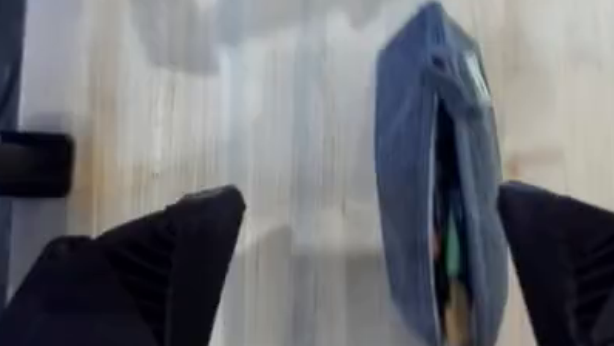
I want to know how far the spot at pixel (449, 300) is from the camera. Report lengths in cm.
36.5
how far away is the spot at pixel (8, 53) from the spot at pixel (434, 254)
Report lengths in cm.
129.6
Quick check: how far is the spot at pixel (250, 267) from the spot at pixel (479, 99)? Report lengths in cm.
20.3
The spot at pixel (479, 99) — depth? Report lengths in cm.
33.6
Which is nearer in depth, the spot at pixel (296, 0) or the spot at pixel (434, 254)?
spot at pixel (434, 254)
What depth does the camera see the spot at pixel (250, 267) at? Report lengths in cm.
41.9
